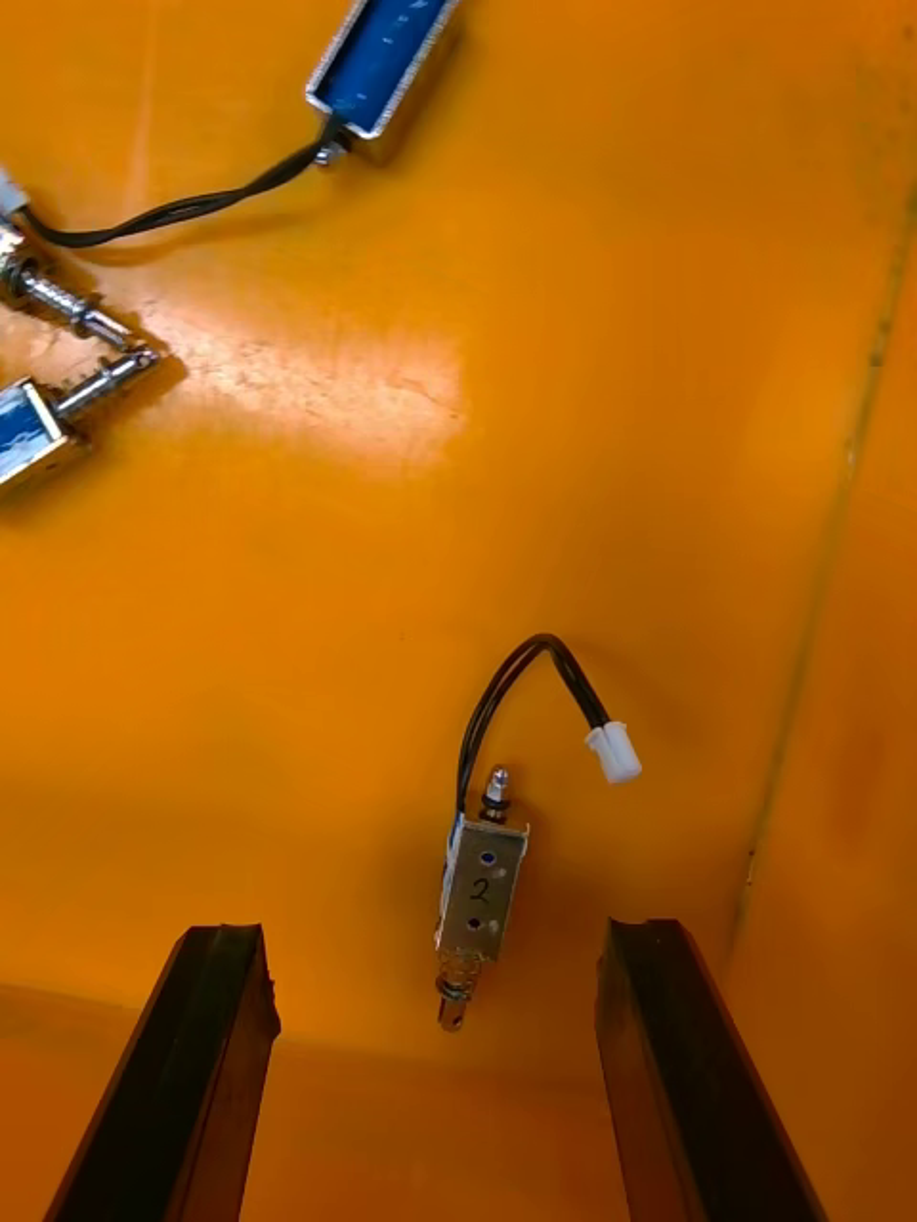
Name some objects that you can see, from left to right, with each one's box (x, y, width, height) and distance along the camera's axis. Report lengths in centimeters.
small metal solenoid: [306, 0, 154, 164]; 13.2 cm
small metal solenoid: [436, 768, 93, 265]; 15.0 cm

